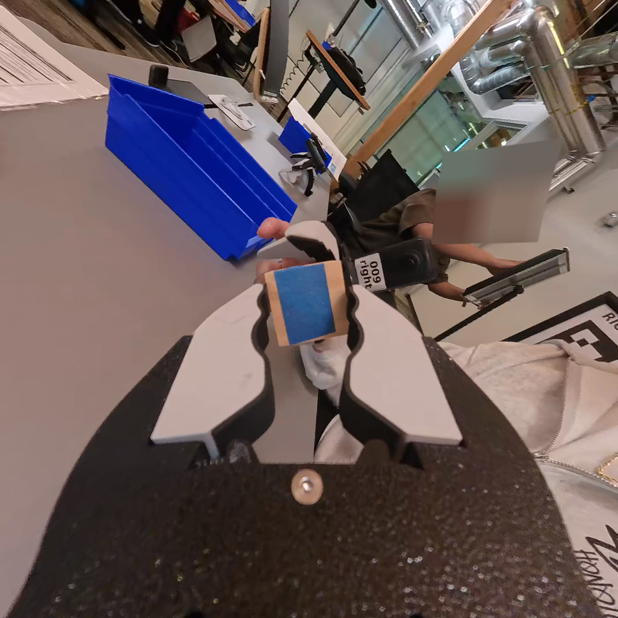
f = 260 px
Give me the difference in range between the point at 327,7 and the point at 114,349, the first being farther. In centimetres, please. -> Around 466.3 centimetres.
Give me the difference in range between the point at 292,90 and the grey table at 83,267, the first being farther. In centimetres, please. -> Around 443.2 centimetres.
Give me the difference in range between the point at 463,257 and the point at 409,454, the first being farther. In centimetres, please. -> Around 97.0 centimetres.
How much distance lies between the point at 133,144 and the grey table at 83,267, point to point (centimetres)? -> Around 23.6 centimetres.
